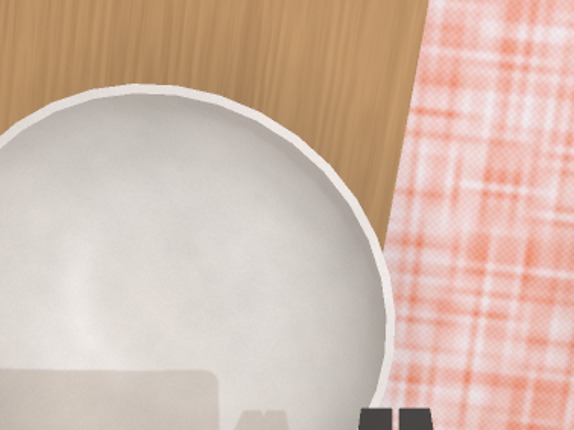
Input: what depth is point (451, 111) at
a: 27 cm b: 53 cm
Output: a
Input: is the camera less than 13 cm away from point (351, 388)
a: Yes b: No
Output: b
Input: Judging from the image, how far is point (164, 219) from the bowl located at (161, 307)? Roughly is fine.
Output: 4 cm
